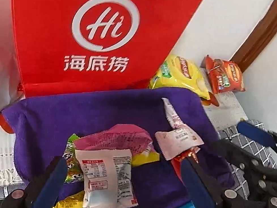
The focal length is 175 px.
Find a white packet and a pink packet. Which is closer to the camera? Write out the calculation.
White packet: at (106, 181), depth ~ 17.5 cm
Pink packet: at (121, 139), depth ~ 21.2 cm
Compare the depths: 17.5 < 21.2
Closer: white packet
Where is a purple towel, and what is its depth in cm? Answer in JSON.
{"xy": [84, 113], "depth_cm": 28.1}
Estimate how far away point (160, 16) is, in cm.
19.8
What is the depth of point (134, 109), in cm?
32.1
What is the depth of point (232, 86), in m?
0.49
